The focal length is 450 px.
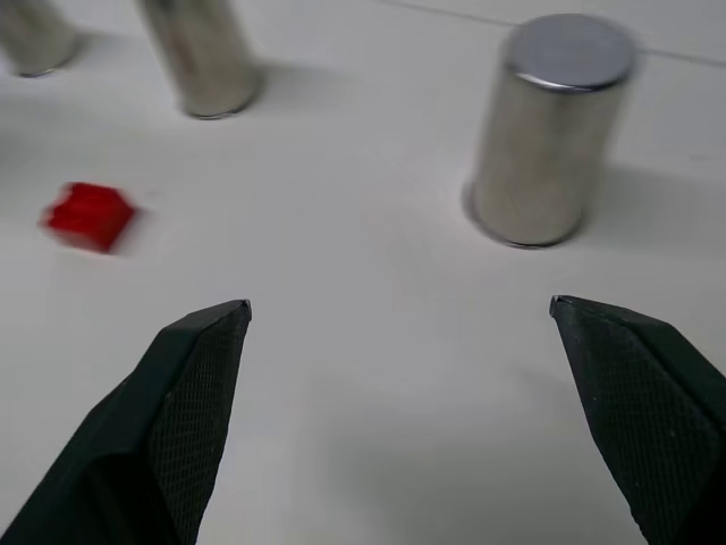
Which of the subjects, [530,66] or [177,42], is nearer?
[530,66]

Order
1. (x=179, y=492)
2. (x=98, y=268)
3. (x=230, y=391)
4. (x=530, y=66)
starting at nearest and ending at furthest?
(x=179, y=492) < (x=230, y=391) < (x=530, y=66) < (x=98, y=268)

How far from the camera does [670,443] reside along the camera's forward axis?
0.07 metres

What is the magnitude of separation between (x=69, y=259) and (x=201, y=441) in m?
0.21

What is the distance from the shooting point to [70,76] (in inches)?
12.84

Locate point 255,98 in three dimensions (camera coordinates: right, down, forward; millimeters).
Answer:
(-65, -112, 286)

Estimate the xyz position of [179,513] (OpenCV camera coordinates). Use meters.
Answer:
(-0.026, 0.035, 0.064)

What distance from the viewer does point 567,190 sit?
0.605 ft

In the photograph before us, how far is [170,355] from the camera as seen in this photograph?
70mm

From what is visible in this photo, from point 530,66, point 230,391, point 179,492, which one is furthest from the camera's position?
point 530,66

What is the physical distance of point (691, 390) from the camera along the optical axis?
0.06 m

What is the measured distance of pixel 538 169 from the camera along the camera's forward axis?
0.578 feet

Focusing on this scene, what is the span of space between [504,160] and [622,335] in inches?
4.70

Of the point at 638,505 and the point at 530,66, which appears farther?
the point at 530,66

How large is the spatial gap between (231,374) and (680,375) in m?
0.08

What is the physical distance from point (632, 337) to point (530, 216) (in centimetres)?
12.7

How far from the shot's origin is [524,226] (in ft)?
0.65

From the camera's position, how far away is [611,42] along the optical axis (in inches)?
6.22

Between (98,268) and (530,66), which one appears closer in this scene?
(530,66)

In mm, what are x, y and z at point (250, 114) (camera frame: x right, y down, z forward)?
(-67, -99, 279)

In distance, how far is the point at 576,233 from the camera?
0.21 m

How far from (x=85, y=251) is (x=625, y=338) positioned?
24.7 centimetres

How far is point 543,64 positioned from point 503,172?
4.4cm
